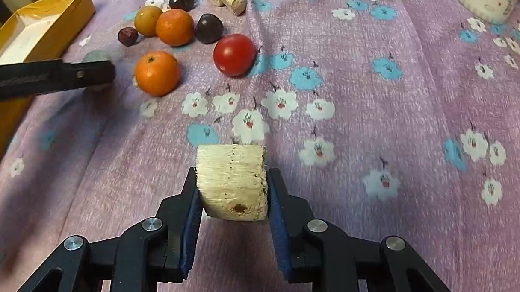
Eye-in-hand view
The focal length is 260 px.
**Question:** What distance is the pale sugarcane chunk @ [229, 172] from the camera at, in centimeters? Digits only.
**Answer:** 10.3

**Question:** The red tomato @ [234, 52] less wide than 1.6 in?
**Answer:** yes

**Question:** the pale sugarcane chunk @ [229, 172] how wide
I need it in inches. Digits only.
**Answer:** 1.1

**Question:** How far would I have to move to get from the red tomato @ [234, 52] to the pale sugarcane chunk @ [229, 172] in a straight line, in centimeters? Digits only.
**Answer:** 9.6

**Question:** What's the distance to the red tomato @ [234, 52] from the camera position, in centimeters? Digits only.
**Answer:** 17.6

